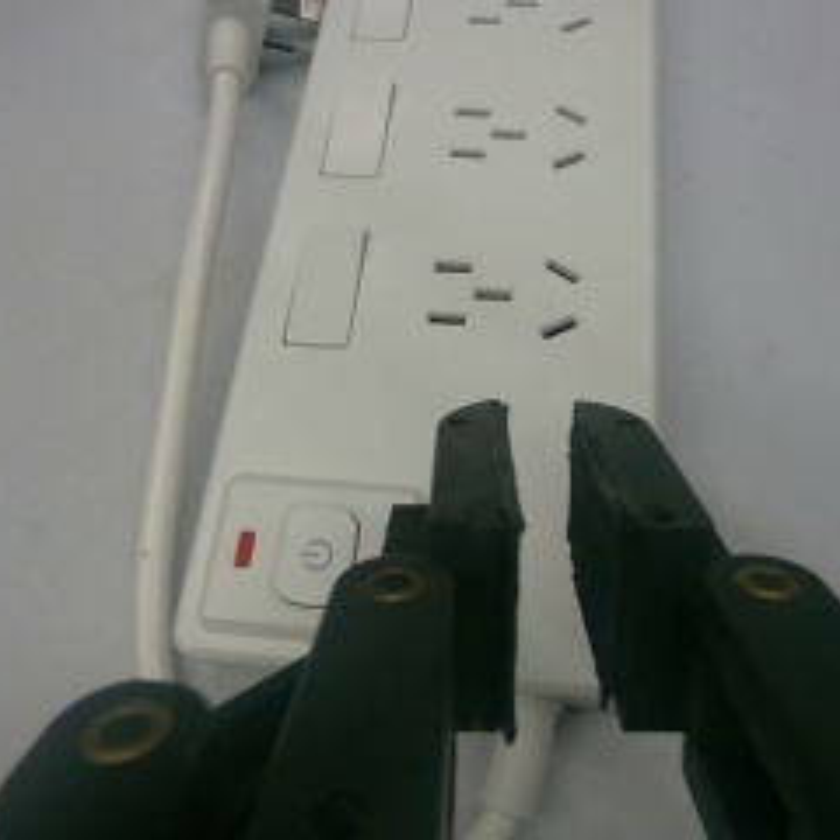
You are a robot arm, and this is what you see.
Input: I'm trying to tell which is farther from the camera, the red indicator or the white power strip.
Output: white power strip
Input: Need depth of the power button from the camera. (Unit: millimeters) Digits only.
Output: 140
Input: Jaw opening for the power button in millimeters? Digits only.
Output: 14
